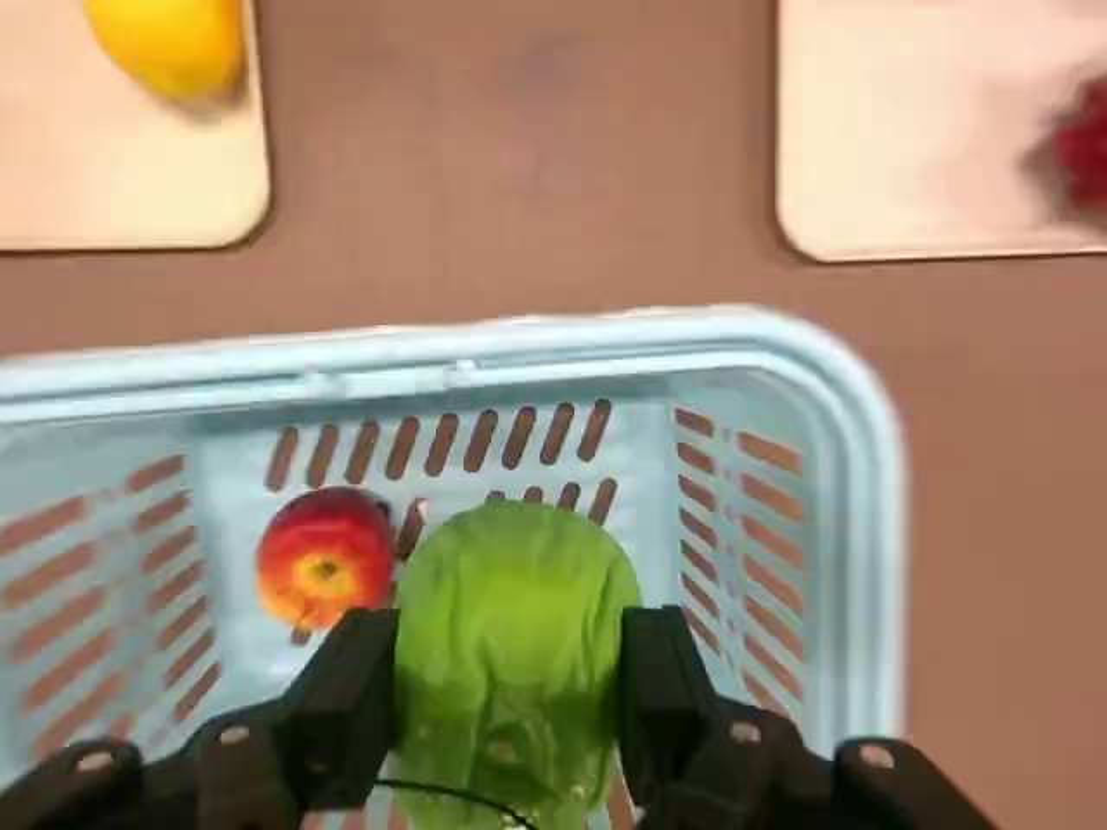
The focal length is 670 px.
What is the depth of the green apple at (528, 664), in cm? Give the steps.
True size ≈ 4.3 cm
Edges: (394, 644), (616, 678)
Apparent size = √((616 − 394)² + (678 − 644)²) = 225 px
Depth = focal length × true size ÷ apparent size = 670 × 4.3 ÷ 225 = 12.8 cm
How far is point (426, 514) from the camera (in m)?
0.381
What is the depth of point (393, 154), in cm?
34.8
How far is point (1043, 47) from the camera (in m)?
0.378
